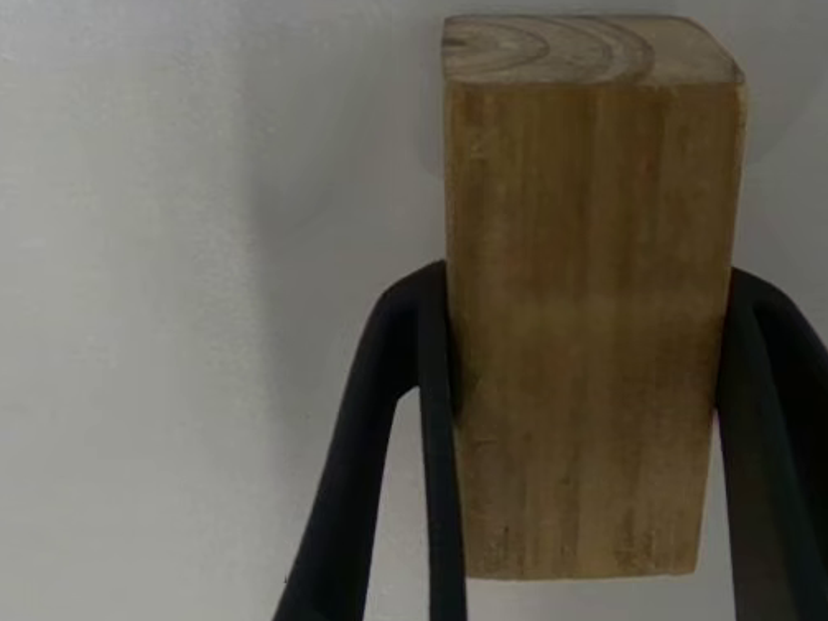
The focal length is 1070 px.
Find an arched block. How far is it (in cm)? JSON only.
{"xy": [590, 285], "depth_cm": 10.4}
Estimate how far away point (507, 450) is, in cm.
11.2
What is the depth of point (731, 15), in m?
0.121
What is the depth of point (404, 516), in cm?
15.0
